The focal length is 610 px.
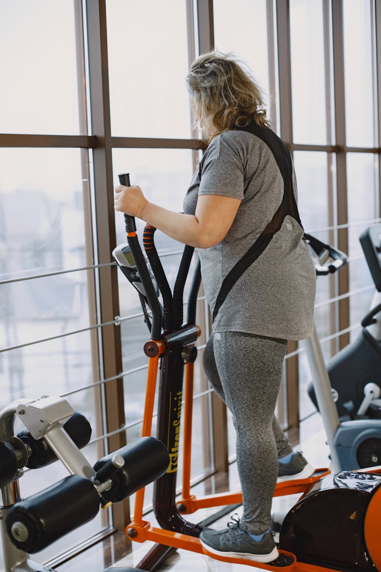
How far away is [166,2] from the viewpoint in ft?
8.94

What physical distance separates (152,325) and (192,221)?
18.1 inches

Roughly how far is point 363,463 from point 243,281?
1.21 meters

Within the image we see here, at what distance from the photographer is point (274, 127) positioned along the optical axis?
10.8ft

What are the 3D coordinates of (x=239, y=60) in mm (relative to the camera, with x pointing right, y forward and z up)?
(148, 1854, 688)

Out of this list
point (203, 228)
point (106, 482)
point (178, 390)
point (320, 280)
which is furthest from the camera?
point (320, 280)

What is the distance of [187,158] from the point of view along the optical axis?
9.52 ft

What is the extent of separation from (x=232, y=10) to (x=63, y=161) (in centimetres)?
144

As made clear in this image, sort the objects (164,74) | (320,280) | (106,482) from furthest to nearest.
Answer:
(320,280) > (164,74) > (106,482)

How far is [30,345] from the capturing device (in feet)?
7.22

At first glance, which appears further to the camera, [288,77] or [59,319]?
[288,77]

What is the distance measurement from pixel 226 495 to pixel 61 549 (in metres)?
0.67

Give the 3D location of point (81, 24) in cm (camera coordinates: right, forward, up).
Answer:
(-42, 231, 99)

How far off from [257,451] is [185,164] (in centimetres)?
151

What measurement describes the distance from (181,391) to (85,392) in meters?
0.47

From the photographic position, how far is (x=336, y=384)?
9.84 feet

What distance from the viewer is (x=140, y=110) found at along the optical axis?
2.63 metres

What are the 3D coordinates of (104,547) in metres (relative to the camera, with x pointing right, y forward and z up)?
(-0.33, 2.36, -1.02)

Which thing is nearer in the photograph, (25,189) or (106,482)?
(106,482)

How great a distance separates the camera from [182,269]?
2.06 metres

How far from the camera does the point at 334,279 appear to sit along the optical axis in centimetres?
414

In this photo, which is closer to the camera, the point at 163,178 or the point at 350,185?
the point at 163,178

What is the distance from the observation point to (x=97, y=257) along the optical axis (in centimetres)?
243
